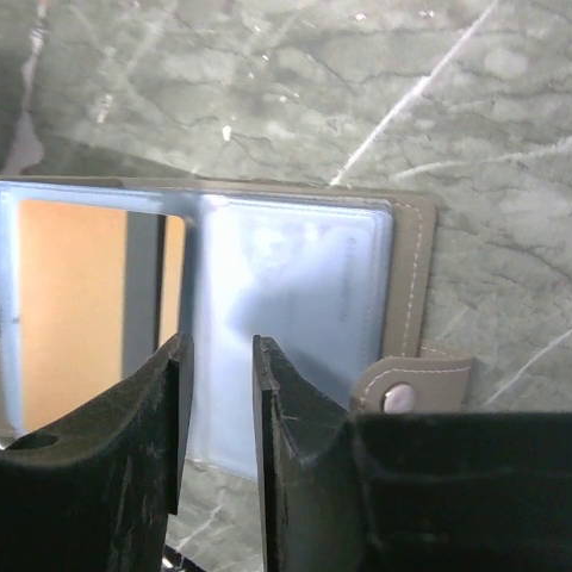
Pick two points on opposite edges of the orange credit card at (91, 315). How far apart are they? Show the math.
Physical size ≈ 5.6 cm
Edges: (19, 315), (178, 315)
Size in the image = 178 - 19 = 159 px
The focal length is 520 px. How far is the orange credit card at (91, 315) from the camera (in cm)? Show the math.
Depth = focal length × physical size / size in the image = 520 × 5.6 / 159 = 18.3 cm
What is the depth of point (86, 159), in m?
0.19
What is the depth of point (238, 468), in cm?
18.4
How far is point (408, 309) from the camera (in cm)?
15.3
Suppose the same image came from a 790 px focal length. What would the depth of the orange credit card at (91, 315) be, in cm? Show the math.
Depth = focal length × physical size / size in the image = 790 × 5.6 / 159 = 27.8 cm
